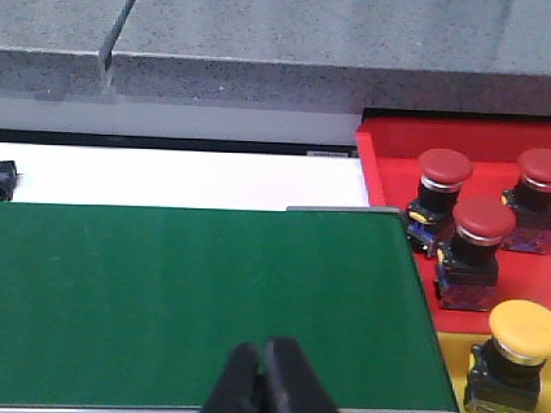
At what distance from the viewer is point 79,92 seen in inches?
21.40

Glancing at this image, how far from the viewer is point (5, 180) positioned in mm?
519

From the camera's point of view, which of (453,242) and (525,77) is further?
(525,77)

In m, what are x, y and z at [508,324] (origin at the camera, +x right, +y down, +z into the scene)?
(0.121, 0.061, 0.337)

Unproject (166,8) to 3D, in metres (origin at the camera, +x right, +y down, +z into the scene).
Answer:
(-0.103, -0.188, 0.607)

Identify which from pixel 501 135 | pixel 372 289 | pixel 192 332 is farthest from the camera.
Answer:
pixel 501 135

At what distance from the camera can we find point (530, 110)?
0.557m

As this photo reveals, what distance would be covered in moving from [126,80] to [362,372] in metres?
0.336

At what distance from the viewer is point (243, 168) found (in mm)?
573

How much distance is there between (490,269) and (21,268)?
0.959 feet

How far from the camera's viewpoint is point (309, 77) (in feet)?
1.763

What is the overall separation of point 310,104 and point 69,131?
0.224 meters

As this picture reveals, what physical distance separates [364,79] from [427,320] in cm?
25.4

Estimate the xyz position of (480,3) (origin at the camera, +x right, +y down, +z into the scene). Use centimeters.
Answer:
(20.8, -20.7, 66.3)

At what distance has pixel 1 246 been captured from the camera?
371mm

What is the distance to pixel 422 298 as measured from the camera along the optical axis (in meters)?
0.361

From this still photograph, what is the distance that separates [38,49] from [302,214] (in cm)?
27.2

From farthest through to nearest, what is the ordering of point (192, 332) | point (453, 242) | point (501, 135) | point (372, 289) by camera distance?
point (501, 135)
point (453, 242)
point (372, 289)
point (192, 332)

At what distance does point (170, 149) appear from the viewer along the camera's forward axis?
59.5cm

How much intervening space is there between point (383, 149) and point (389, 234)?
204mm

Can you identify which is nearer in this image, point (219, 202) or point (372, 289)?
point (372, 289)

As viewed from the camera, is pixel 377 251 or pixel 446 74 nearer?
pixel 377 251

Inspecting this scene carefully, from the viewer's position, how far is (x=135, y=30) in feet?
1.842
